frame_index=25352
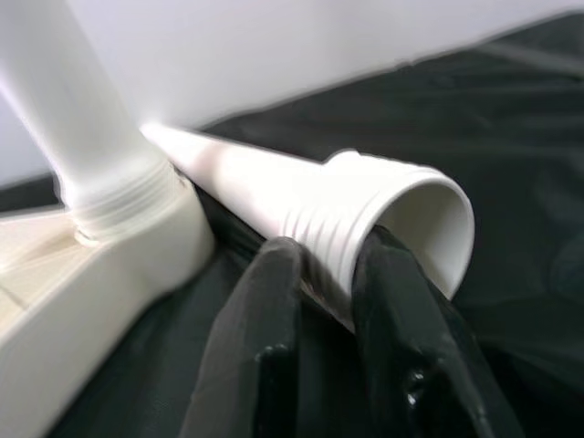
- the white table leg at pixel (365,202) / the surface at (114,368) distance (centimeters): 10.6
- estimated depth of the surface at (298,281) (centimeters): 6.9
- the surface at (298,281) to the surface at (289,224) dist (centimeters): 2.9
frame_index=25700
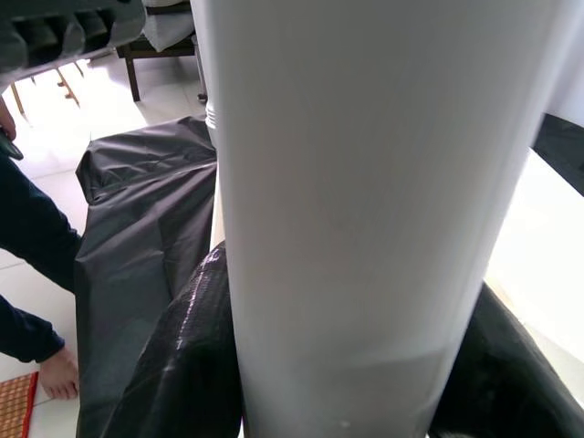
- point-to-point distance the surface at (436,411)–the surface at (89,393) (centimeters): 28.5
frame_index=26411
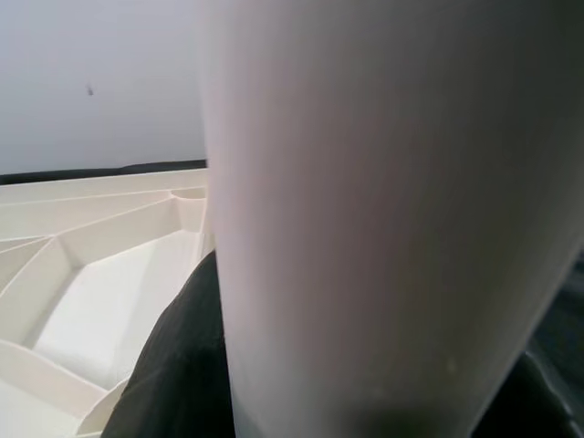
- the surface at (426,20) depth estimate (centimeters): 4.0
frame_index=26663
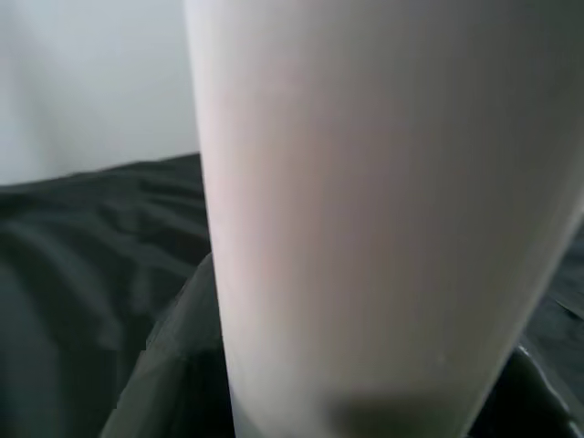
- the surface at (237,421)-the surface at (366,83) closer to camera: surface at (366,83)
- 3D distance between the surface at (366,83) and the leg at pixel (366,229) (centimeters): 1.7
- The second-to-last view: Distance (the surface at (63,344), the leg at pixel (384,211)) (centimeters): 22.3
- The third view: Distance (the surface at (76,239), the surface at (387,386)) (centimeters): 28.0
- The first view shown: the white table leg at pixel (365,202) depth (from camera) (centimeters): 8.1
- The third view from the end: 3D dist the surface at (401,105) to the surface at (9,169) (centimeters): 80.1
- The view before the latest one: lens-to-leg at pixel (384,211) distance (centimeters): 4.7
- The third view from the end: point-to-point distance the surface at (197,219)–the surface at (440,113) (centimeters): 39.2
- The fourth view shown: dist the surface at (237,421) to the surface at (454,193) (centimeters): 5.2
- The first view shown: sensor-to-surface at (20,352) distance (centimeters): 12.2
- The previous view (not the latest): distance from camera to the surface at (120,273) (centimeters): 26.0
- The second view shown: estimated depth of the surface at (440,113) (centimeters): 4.5
